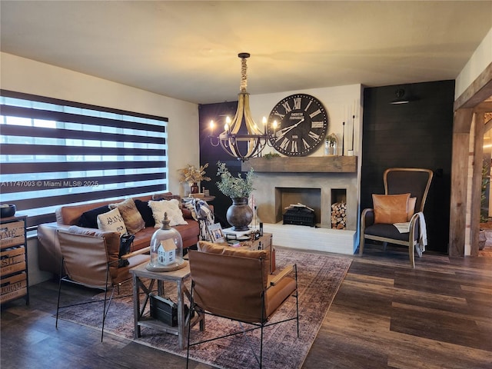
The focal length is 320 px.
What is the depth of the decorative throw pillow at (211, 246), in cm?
216.6
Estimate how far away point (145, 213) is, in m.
4.436
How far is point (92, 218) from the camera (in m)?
3.629
